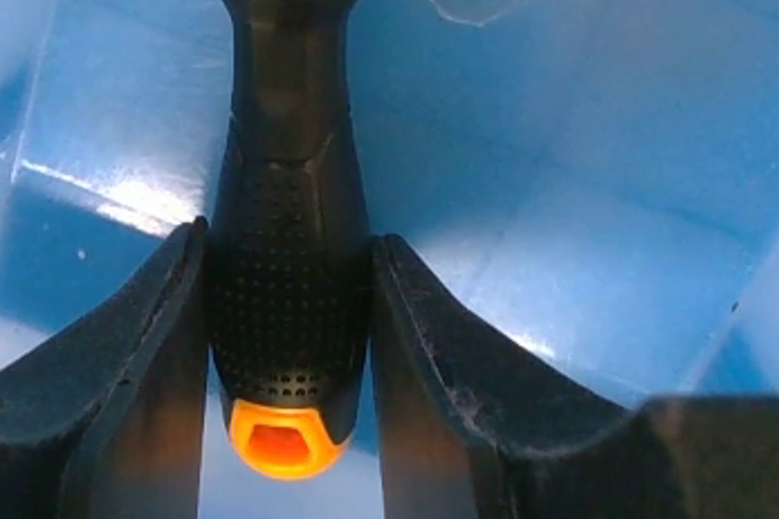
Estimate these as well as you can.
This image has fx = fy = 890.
<question>How far away from the fingertips is the screwdriver at pixel (x=288, y=207)? I need it in meters. Leave out the unit.</question>
<answer>0.025</answer>
